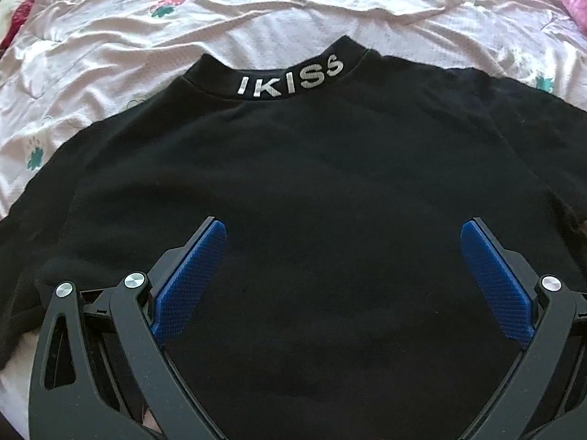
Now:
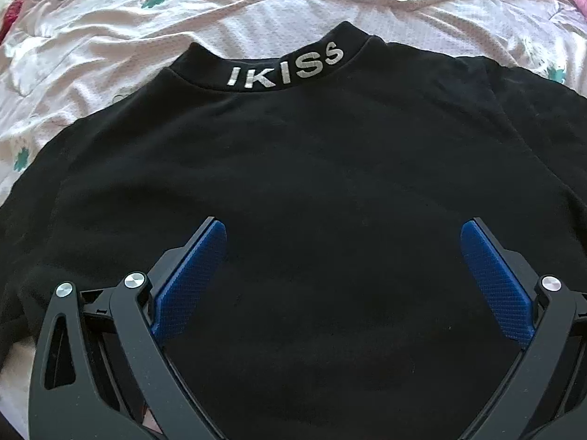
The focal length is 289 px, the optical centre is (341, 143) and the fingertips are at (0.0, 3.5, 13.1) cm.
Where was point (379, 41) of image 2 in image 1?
[376, 54]
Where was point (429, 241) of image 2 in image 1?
[421, 238]
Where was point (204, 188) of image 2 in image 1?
[217, 187]
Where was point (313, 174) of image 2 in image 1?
[315, 175]
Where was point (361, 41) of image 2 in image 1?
[359, 54]
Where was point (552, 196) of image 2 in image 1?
[536, 198]
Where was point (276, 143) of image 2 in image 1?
[282, 147]
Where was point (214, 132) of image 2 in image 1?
[224, 137]
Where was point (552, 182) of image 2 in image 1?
[536, 185]
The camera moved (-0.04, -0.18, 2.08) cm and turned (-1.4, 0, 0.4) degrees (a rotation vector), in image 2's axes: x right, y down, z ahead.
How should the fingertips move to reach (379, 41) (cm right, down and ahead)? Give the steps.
Match in image 1: (376, 54)
Lens distortion: small
Corrected for the turn = (376, 54) rotated by (1.4, 0, -0.4) degrees = (376, 46)
Parallax in y = 46 - 41 = 5 px, too small to triangulate
Depth ≈ 22.3 cm
Right of the camera ≈ 3.1 cm
Down from the camera ≈ -8.3 cm
Offset = (right, down, depth) - fingertips = (3.1, -8.3, 22.3) - (0.0, 3.5, 13.1) = (3.1, -11.8, 9.2) cm
Between the fingers? no
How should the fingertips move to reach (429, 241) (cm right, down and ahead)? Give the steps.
Match in image 1: (421, 238)
Lens distortion: too large to triangulate
Depth ≈ 14.8 cm
Right of the camera ≈ 4.9 cm
Down from the camera ≈ 5.4 cm
Offset = (right, down, depth) - fingertips = (4.9, 5.4, 14.8) - (0.0, 3.5, 13.1) = (4.9, 1.9, 1.7) cm
Between the fingers? no
